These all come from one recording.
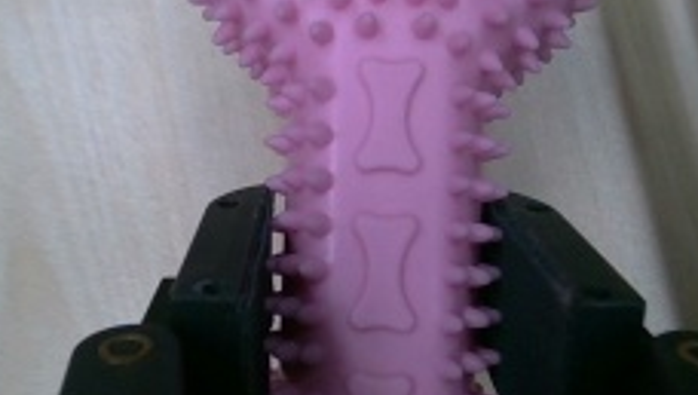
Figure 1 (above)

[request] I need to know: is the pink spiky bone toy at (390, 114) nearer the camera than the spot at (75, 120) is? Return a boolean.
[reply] true
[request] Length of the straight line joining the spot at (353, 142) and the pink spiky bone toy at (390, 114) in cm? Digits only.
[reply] 0.5
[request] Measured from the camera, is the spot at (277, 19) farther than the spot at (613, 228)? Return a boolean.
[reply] false
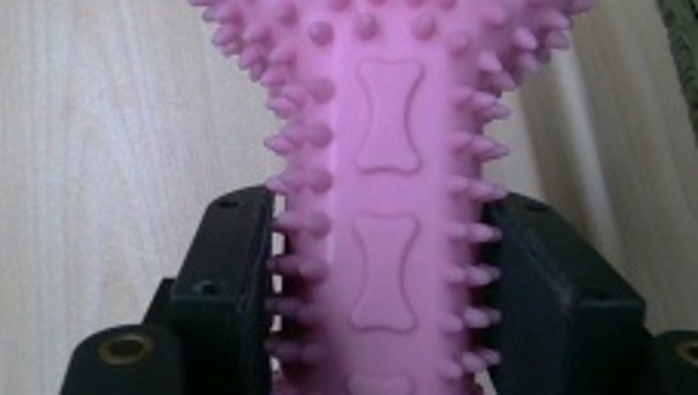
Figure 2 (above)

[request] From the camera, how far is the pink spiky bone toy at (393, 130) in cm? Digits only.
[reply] 7.4
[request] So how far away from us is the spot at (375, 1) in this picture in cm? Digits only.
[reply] 7.4
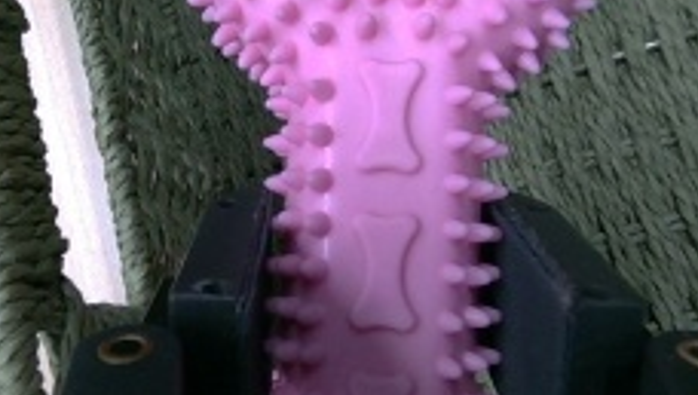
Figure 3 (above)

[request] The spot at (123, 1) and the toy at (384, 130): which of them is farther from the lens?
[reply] spot at (123, 1)
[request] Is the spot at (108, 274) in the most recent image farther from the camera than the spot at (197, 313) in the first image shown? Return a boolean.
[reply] true
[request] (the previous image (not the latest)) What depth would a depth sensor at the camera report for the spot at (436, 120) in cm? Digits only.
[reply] 7.4
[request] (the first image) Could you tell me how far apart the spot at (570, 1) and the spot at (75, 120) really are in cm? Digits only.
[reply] 10.1
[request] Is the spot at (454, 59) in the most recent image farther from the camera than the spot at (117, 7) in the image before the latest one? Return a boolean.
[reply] false
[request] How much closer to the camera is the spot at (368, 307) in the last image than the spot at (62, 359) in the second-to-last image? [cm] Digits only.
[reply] 11.3
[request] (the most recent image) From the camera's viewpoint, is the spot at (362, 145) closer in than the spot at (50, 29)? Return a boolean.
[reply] true
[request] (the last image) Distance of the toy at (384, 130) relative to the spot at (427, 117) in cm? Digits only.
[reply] 0.5
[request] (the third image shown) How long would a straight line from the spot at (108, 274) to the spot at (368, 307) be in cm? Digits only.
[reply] 17.2
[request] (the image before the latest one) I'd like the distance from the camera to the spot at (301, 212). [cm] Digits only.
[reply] 7.5
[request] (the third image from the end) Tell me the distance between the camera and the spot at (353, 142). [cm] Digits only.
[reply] 7.4
